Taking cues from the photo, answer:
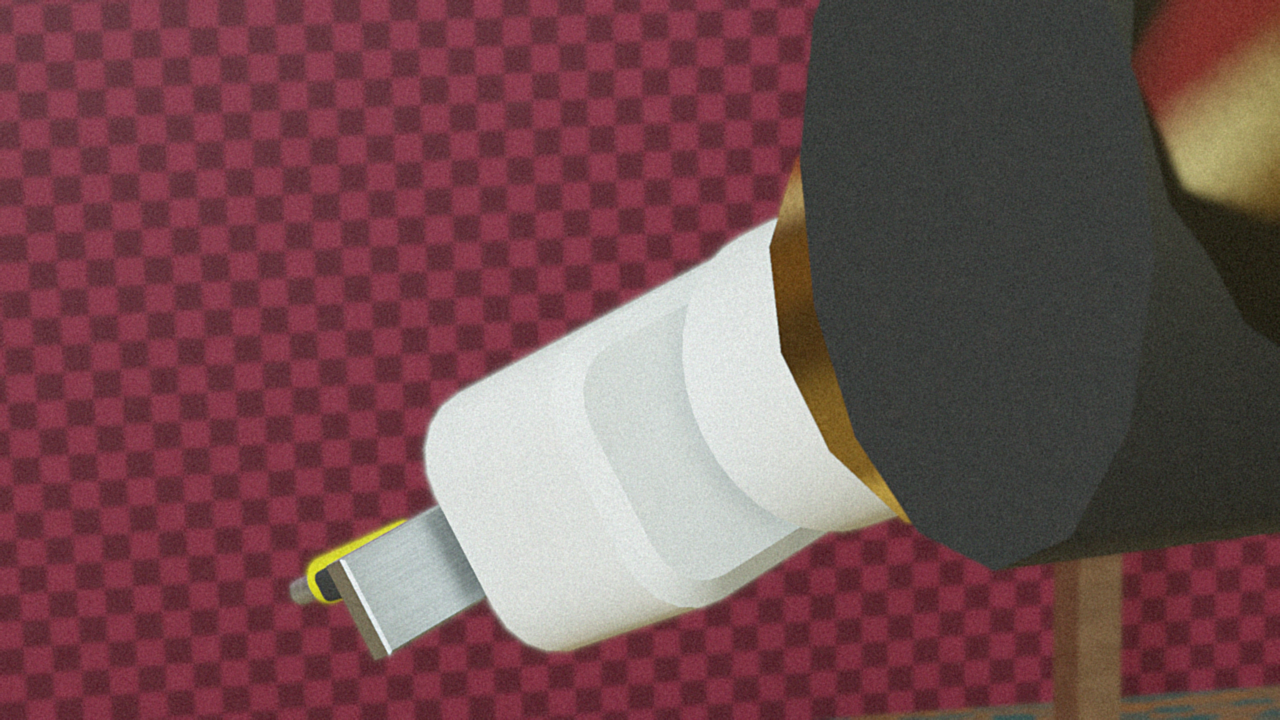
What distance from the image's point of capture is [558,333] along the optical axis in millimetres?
3997

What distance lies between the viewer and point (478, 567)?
19.39 inches

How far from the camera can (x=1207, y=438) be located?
35.4 centimetres

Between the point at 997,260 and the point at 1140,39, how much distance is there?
1.78 inches

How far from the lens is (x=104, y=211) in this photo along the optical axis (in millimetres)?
3864

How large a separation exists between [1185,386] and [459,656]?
374.7cm

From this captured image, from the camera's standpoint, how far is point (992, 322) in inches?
14.77

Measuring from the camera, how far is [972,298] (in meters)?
0.380

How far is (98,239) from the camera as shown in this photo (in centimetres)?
386.9

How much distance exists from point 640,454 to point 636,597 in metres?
0.023

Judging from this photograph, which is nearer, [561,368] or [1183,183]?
[1183,183]

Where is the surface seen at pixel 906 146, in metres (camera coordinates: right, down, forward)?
(0.035, -0.028, 0.393)

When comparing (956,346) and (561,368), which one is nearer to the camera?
(956,346)

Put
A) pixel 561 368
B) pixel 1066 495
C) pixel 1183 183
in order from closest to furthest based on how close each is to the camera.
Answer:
pixel 1183 183 → pixel 1066 495 → pixel 561 368

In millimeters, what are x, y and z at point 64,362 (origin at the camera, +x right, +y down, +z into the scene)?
(-755, 3, 3892)

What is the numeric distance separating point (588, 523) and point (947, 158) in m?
0.109

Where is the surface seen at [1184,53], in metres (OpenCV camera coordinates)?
(0.059, -0.033, 0.320)

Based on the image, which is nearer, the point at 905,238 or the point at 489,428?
the point at 905,238

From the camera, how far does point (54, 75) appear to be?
3.820 meters

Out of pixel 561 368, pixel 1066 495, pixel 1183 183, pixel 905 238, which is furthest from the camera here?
pixel 561 368

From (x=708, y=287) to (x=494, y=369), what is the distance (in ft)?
11.568

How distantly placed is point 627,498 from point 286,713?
143.03 inches

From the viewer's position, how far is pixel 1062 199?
1.169ft
